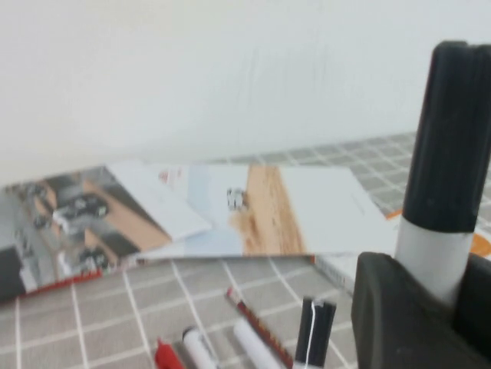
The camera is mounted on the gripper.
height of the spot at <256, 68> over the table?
13.4 cm
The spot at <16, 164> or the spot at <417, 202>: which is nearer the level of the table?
the spot at <16, 164>
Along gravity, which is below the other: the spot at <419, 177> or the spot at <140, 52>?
the spot at <140, 52>
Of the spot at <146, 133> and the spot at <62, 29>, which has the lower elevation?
the spot at <146, 133>
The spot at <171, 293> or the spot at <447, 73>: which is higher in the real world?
the spot at <447, 73>
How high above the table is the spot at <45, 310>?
0.0 cm
